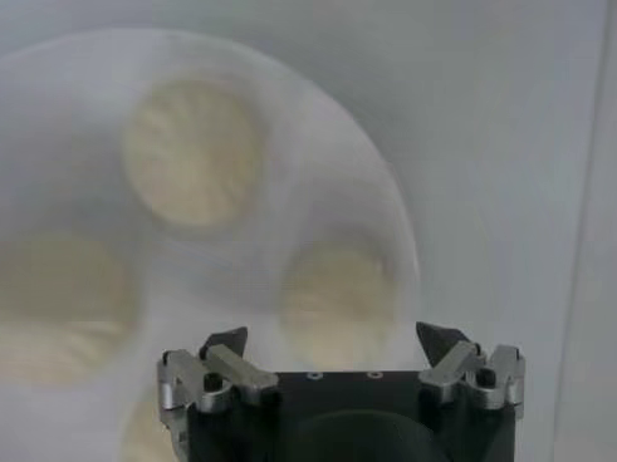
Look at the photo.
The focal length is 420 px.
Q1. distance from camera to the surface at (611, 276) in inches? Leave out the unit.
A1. 16.0

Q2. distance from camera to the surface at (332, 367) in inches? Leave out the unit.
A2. 11.5

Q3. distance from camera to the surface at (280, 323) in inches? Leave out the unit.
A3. 11.0

